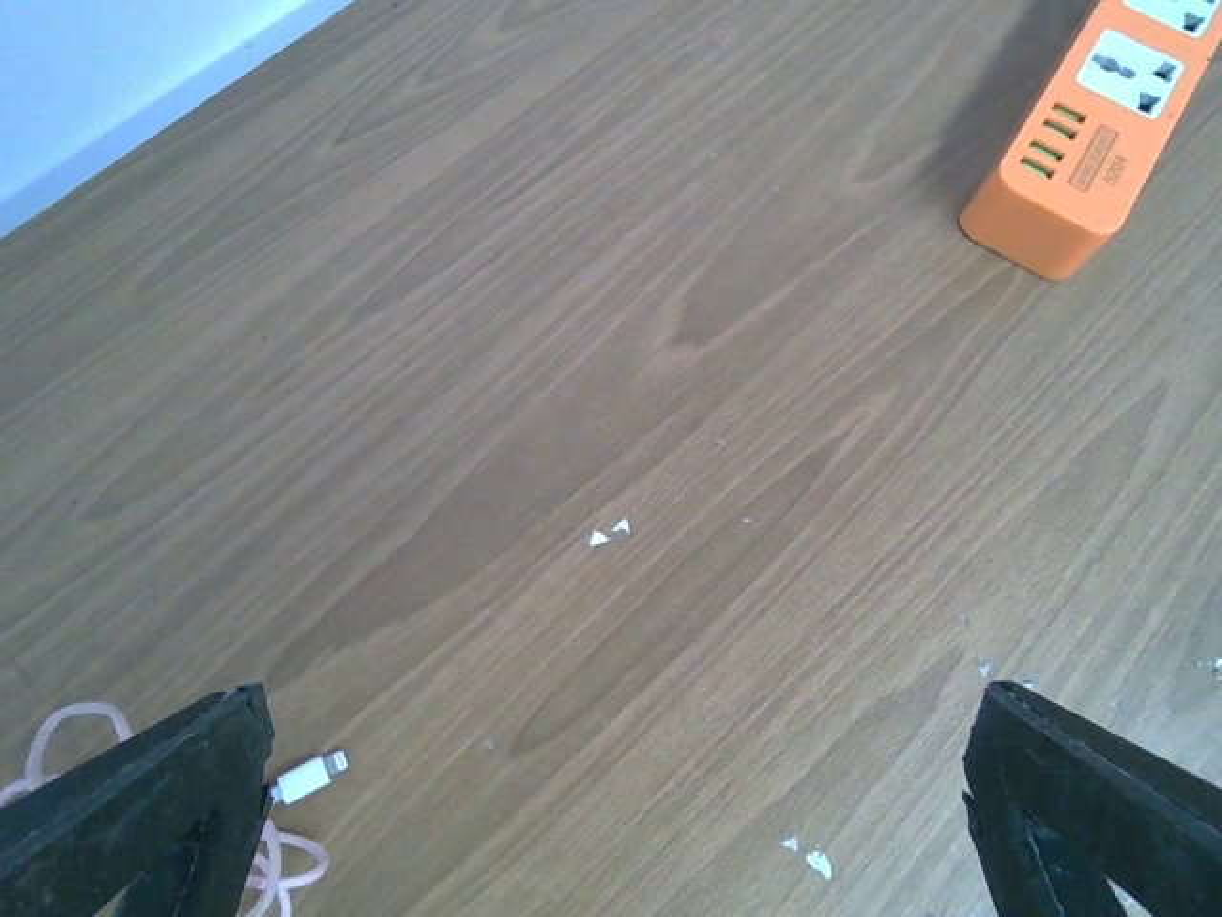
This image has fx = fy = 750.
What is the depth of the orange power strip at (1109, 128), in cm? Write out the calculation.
True span ≈ 4.8 cm
Opposite edges: (1047, 88), (1156, 158)
Apparent span = √((1156 − 1047)² + (158 − 88)²) = 130 px
Distance = focal length × true span ÷ apparent span = 750 × 4.8 ÷ 130 = 27.7 cm
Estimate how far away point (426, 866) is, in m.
0.23
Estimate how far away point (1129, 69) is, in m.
0.29
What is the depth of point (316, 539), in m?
0.26
